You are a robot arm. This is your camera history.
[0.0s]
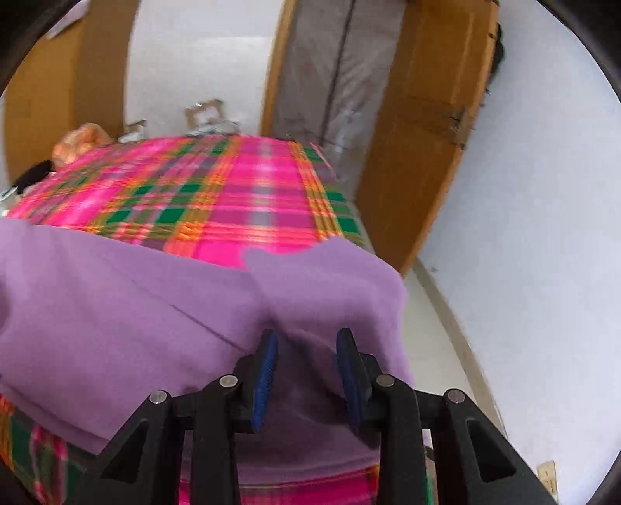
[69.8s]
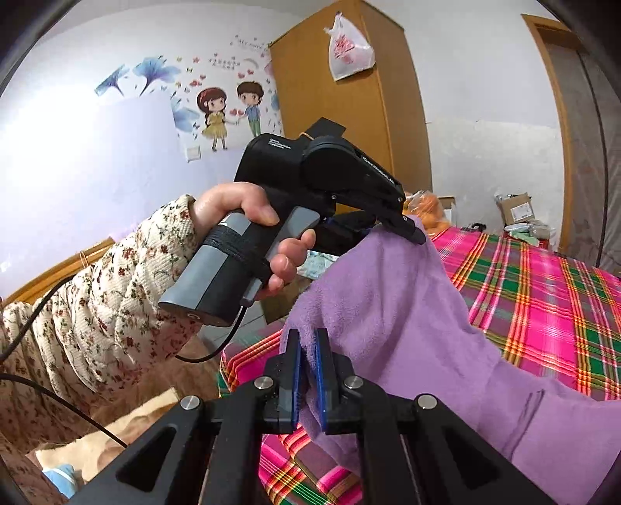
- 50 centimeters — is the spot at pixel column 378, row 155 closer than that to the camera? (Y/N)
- N
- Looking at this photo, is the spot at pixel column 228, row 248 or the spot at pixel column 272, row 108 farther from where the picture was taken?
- I'd go with the spot at pixel column 272, row 108.
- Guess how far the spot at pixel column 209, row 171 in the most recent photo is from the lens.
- The spot at pixel column 209, row 171 in the most recent photo sits about 126.1 centimeters away.
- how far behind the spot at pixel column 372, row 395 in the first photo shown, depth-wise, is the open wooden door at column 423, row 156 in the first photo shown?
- The open wooden door at column 423, row 156 in the first photo shown is 88.1 centimeters farther back.
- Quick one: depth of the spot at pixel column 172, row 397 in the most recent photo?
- Approximately 51.4 centimeters.
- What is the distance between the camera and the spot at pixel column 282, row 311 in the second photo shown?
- It's roughly 145.8 centimeters from the lens.
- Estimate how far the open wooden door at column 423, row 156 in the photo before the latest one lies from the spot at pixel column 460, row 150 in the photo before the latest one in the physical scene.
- It comes to 25.9 centimeters.
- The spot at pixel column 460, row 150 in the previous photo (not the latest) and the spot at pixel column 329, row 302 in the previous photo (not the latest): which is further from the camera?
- My answer is the spot at pixel column 460, row 150 in the previous photo (not the latest).
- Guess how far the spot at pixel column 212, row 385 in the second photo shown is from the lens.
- Maybe 57.6 centimeters.
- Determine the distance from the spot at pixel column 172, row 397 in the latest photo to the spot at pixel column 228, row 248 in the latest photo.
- My estimate is 61.8 centimeters.
